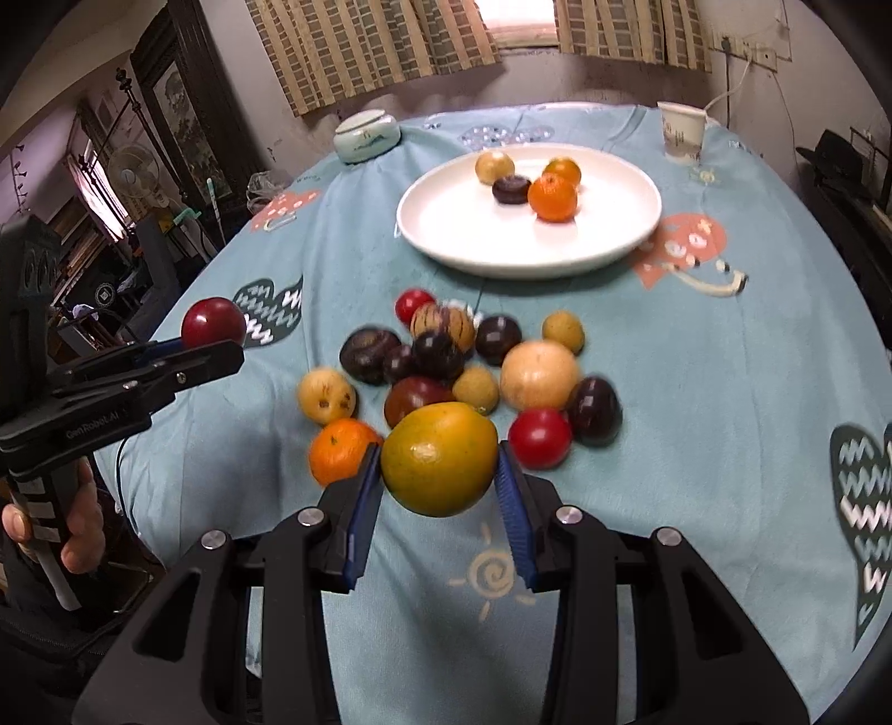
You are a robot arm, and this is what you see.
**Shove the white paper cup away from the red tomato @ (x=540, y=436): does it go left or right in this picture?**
right

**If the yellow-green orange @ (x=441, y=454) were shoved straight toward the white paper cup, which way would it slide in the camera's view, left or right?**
right

